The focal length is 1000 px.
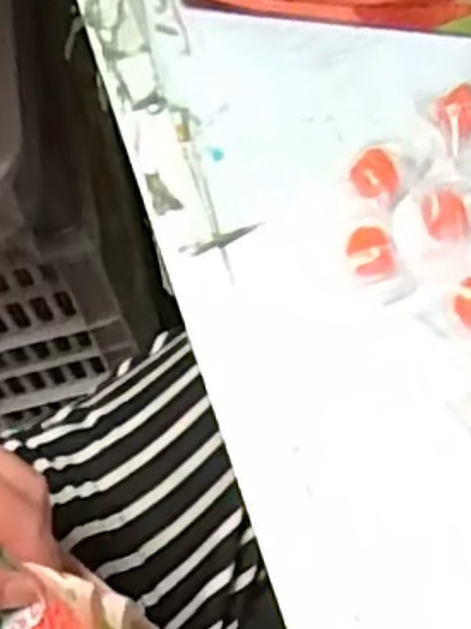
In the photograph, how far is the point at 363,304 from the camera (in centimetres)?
43.7

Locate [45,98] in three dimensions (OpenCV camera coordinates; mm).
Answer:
(-170, -193, 936)

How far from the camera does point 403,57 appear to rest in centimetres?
49.0

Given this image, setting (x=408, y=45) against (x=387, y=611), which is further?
(x=408, y=45)

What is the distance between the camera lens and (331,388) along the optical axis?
0.423m

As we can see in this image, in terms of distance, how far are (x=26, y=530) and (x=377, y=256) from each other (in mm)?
186

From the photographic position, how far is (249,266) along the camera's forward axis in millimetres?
453

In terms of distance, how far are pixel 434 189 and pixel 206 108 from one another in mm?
118

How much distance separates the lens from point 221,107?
0.494 meters

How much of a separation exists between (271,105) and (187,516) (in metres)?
0.211

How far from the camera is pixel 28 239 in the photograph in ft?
2.412

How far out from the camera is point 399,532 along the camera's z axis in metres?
0.395

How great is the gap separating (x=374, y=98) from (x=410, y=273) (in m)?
0.095

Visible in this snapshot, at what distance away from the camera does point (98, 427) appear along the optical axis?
1.756ft

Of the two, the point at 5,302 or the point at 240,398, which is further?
the point at 5,302

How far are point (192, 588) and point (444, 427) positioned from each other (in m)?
0.184

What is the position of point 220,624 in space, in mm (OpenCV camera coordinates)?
(-8, 167, 531)

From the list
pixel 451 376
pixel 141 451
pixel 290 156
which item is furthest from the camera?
pixel 141 451

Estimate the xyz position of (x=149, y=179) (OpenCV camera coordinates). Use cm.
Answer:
(-3.9, -6.2, 47.6)

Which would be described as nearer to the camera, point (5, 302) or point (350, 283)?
point (350, 283)

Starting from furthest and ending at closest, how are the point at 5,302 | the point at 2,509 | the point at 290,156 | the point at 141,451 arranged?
the point at 5,302
the point at 141,451
the point at 290,156
the point at 2,509

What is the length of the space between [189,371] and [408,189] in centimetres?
16.7

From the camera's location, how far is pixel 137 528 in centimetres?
50.8
